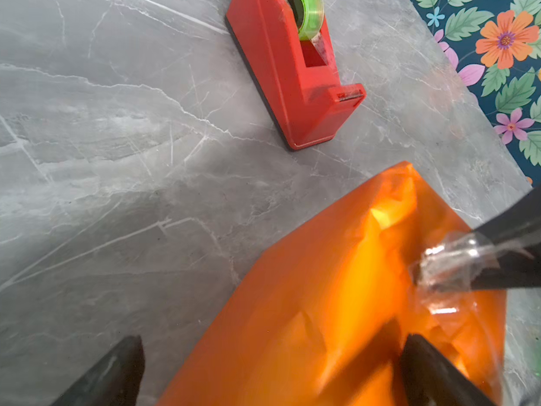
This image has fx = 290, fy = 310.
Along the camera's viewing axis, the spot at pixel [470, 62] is 550 mm out.
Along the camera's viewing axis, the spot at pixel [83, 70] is 210 mm out.
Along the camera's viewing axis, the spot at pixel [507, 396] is 305 mm out.
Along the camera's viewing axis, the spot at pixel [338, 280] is 92 mm out.
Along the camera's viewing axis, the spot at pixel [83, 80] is 208 mm out.
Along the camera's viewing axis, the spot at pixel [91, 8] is 228 mm out.
